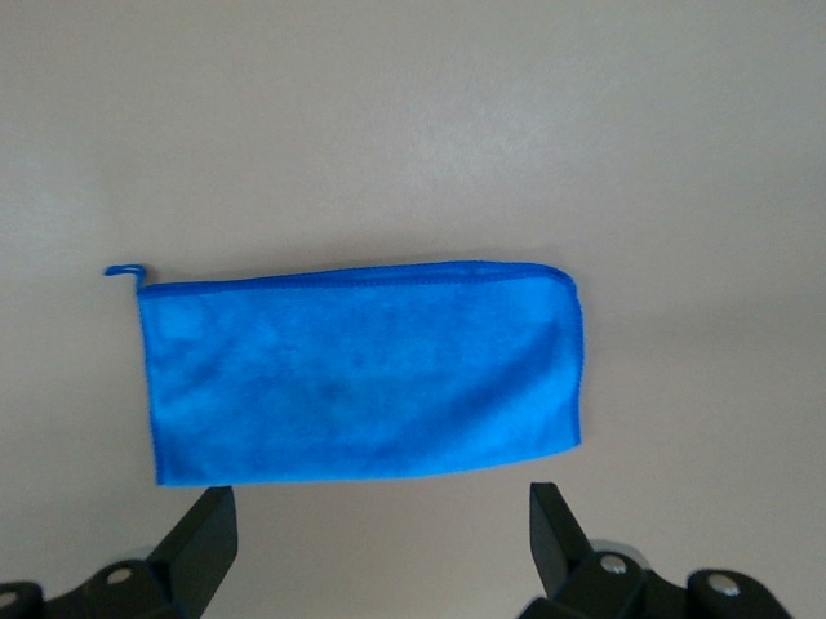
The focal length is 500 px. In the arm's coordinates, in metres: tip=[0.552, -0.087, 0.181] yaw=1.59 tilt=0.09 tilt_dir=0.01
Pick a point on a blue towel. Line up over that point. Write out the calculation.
Blue towel: at (411, 370)
Where the gripper would land: (397, 345)
Error right in the image ≈ 0.010 m
Error up in the image ≈ -0.018 m
Image right, in the arm's axes = (cos(yaw), sin(yaw)) = (cos(1.59), sin(1.59)) = (-0.019, 1.000)
Image up, in the arm's axes = (-sin(yaw), cos(yaw)) = (-1.000, -0.019)
Move = error right · image right + error up · image up = 0.010 · (-0.019, 1.000) + (-0.018) · (-1.000, -0.019) = (0.018, 0.010) m
Goal = tip + move = (0.552, -0.087) + (0.018, 0.010) = (0.570, -0.077) m
Distance to move = √(0.018² + 0.010²) = 0.021 m
Lined up already (within 0.02 m)? 0.021 ≥ 0.02, so no
